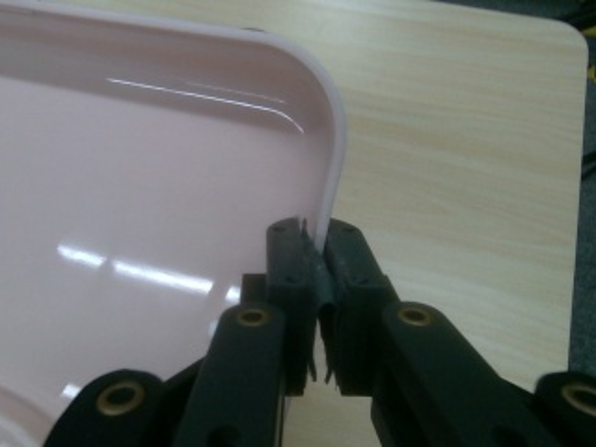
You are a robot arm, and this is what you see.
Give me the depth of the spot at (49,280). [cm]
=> 16.5
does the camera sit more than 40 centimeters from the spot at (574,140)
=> Nope.
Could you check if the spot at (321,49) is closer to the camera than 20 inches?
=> Yep.
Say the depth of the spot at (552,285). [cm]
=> 26.1
